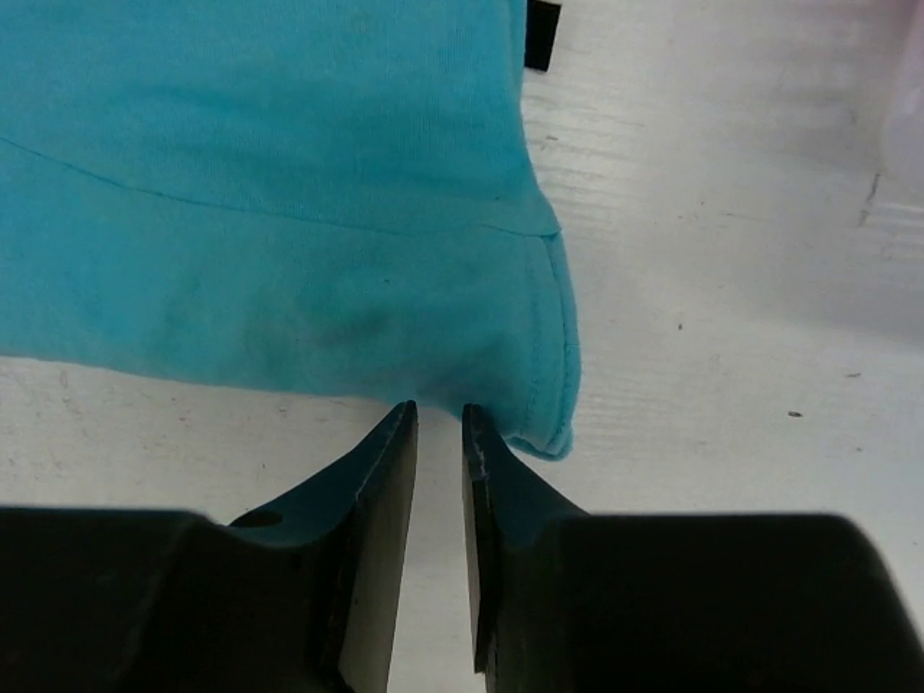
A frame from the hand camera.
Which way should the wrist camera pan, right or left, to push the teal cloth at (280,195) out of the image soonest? Right
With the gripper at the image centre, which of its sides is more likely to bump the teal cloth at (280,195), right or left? Left
